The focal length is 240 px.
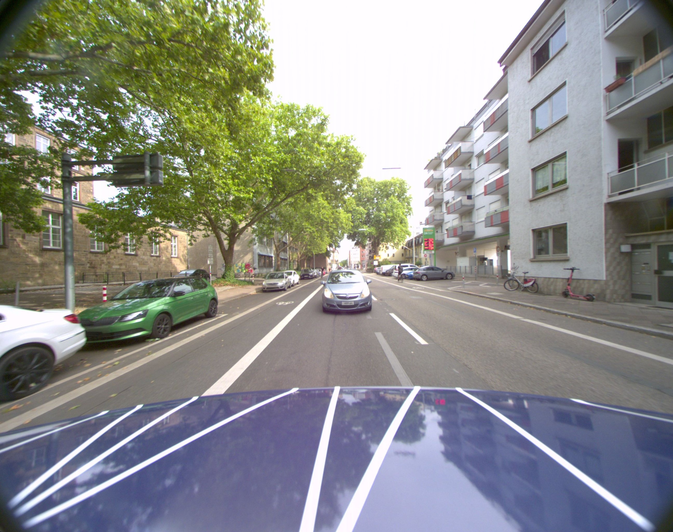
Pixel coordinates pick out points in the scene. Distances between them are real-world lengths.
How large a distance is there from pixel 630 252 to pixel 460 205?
18403mm

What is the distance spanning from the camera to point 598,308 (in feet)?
25.8

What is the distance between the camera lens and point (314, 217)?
3456 centimetres

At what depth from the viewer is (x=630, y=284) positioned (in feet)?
26.6

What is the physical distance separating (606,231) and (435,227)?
22.6 meters

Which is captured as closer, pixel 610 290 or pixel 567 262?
pixel 610 290

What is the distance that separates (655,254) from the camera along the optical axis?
7.45m

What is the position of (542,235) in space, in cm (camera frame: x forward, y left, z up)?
(1236, -1071, 171)

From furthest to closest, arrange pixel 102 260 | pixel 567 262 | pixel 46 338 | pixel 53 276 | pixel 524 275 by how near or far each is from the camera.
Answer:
1. pixel 102 260
2. pixel 53 276
3. pixel 524 275
4. pixel 567 262
5. pixel 46 338

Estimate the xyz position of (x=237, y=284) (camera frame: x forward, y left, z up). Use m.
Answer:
(19.51, 8.31, -1.27)

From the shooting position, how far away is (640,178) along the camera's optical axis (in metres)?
7.30

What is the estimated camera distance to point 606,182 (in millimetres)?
8162

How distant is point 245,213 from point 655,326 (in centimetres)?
2312

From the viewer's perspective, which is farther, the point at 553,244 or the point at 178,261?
the point at 178,261

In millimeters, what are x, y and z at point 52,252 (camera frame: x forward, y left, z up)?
(19486, 23496, 1315)

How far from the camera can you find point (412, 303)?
1030 centimetres

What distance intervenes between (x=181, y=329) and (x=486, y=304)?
1146 centimetres

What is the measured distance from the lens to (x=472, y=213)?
25719mm

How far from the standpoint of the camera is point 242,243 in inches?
1454

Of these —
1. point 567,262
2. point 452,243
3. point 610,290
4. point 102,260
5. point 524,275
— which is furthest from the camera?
point 452,243

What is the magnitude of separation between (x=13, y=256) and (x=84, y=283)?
5.19 m

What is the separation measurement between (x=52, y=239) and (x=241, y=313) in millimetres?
22695

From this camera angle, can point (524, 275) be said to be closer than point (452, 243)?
Yes
